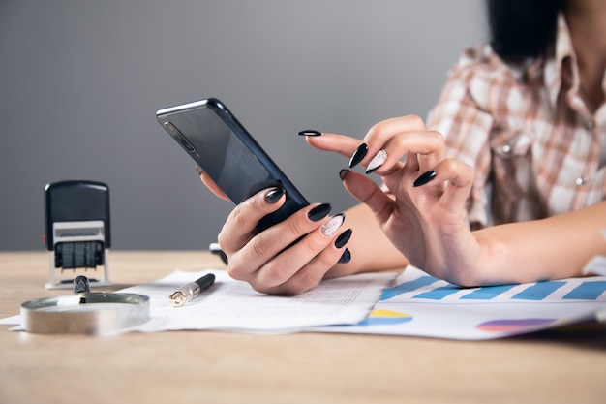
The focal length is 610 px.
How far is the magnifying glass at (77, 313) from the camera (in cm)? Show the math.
Opposite edges: (21, 312), (149, 312)
Actual span across the line of sight ≈ 11.4 cm
Apparent span = 149 - 21 = 128 px
Depth = focal length · actual span / apparent span = 610 · 11.4 / 128 = 54.3 cm
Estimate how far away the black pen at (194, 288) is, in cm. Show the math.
Opposite edges: (170, 303), (215, 275)
Actual span across the line of sight ≈ 6.0 cm
Apparent span = √((215 - 170)² + (303 - 275)²) = 53 px
Depth = focal length · actual span / apparent span = 610 · 6.0 / 53 = 69.1 cm
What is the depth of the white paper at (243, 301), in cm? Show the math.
Opposite edges: (123, 289), (384, 289)
Actual span across the line of sight ≈ 27.4 cm
Apparent span = 384 - 123 = 261 px
Depth = focal length · actual span / apparent span = 610 · 27.4 / 261 = 64.0 cm
